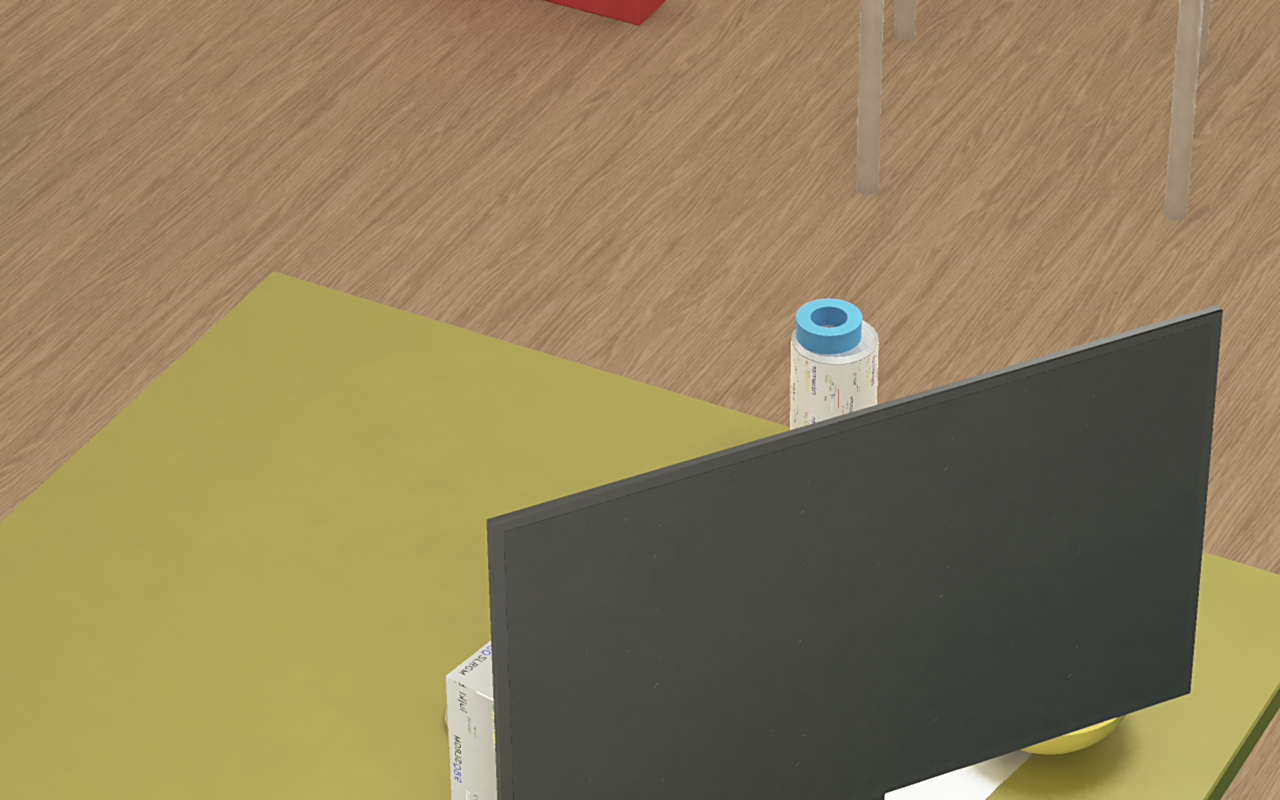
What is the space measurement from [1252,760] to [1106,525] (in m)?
1.301

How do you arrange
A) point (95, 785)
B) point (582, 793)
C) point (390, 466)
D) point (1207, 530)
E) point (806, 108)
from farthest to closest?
point (806, 108), point (1207, 530), point (390, 466), point (95, 785), point (582, 793)

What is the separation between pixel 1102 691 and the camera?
3.203m

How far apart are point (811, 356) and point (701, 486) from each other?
26.71 inches

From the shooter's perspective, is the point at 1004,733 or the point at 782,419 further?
the point at 782,419

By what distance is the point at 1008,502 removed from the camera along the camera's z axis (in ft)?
10.006

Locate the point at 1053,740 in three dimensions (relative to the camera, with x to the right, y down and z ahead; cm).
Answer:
(32.4, 26.7, 331.5)

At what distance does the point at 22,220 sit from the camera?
17.062 ft

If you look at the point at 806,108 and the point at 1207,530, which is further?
the point at 806,108

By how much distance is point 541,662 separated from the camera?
2.929 metres

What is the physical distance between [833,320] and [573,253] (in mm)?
1550

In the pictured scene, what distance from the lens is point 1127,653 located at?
3193mm

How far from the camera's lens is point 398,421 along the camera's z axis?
12.291ft

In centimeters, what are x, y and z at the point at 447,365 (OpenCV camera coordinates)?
(-17.4, -3.1, 381.6)

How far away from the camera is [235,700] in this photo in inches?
135.12

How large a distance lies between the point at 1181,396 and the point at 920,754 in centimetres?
33.3

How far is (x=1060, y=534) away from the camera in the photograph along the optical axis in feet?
10.143

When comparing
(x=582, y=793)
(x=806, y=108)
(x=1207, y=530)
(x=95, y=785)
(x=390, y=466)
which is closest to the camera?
(x=582, y=793)

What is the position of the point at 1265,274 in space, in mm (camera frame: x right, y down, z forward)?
(750, -151, 5077)

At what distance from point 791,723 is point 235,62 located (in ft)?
8.538

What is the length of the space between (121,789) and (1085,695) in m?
0.765

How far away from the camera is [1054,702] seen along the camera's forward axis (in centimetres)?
318.5

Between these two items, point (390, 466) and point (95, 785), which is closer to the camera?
point (95, 785)
